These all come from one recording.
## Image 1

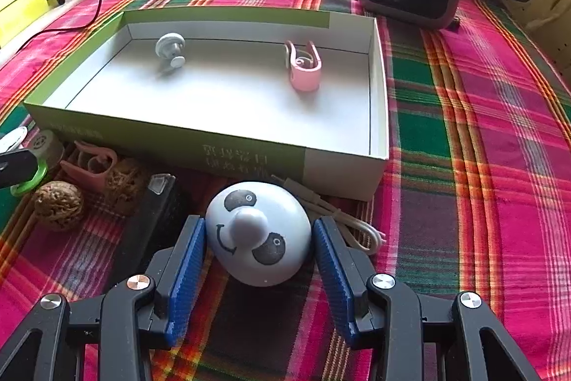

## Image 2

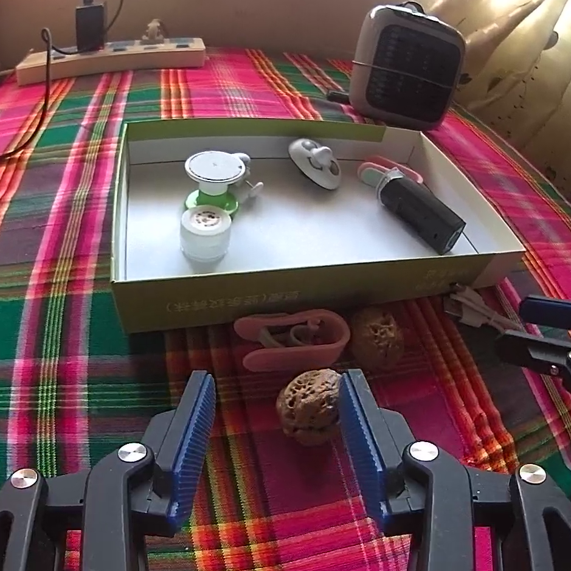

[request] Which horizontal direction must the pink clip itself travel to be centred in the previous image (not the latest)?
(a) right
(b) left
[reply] a
